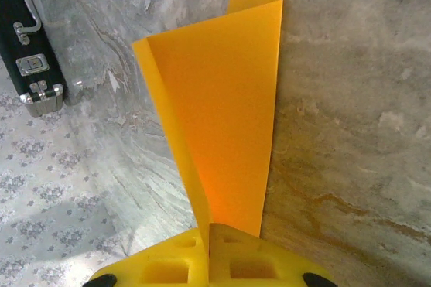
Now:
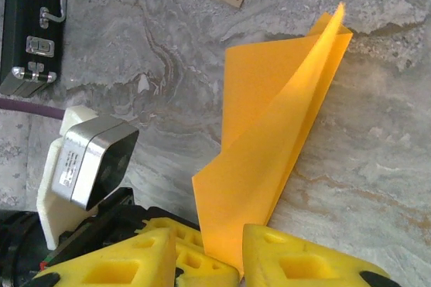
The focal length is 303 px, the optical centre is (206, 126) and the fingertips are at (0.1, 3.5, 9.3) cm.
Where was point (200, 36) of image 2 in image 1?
[127, 10]
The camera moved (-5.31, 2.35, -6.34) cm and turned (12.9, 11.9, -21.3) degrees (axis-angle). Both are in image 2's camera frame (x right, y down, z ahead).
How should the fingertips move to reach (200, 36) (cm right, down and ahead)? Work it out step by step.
Same point in image 1: (127, 10)
Lens distortion: small
Without the rotation = (127, 10) rotated by (-12.9, -11.9, 21.3) degrees = (101, 46)
Parallax in x = 101 - 200 = -99 px
Pixels from centre = 101 - 206 = -105 px
Depth = (focal length * move right - pixels from centre * move ahead) / parallax = (303 * (-5.31) - (-105) * (-6.34)) / (-99) = (-1608.93 - 665.7) / (-99) = -2274.63 / (-99) = 23.0 cm
Right of the camera = (x - centre x) * depth / focal length = (200 - 206) * 23.0 / 303 = -0.5 cm
Down from the camera = (y - centre y) * depth / focal length = (36 - 126) * 23.0 / 303 = -6.8 cm
Offset = (right, down, depth) - fingertips = (-0.5, -6.8, 23.0) - (0.1, 3.5, 9.3) = (-0.6, -10.3, 13.7) cm
Between the fingers? no
